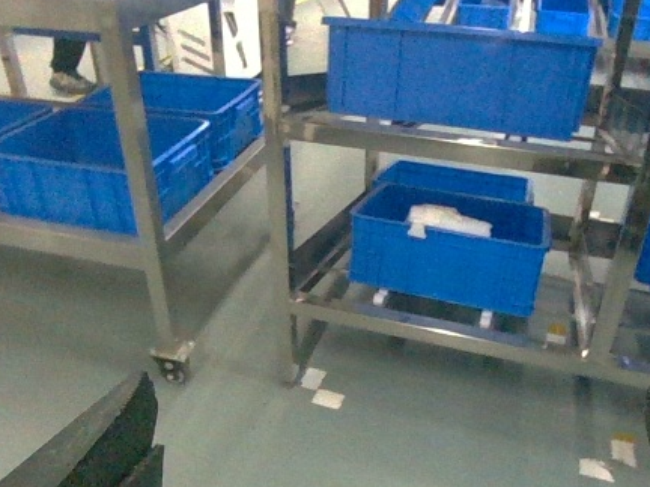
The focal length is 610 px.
nearest pick (pixel column 561, row 127, pixel column 330, row 349) = pixel column 561, row 127
sensor-to-pixel column 452, row 314 distance (metres) = 1.45
pixel column 255, row 350 distance from viewpoint (metres) = 1.60
